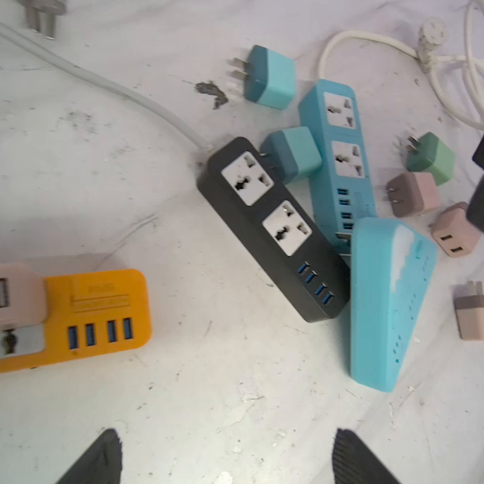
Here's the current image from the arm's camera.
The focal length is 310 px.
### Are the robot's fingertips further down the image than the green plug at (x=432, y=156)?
yes

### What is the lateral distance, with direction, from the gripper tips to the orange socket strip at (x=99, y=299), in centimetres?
left: 8.1 cm

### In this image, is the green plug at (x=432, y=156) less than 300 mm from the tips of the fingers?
no

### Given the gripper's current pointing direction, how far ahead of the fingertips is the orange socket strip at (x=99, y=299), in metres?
about 0.106 m

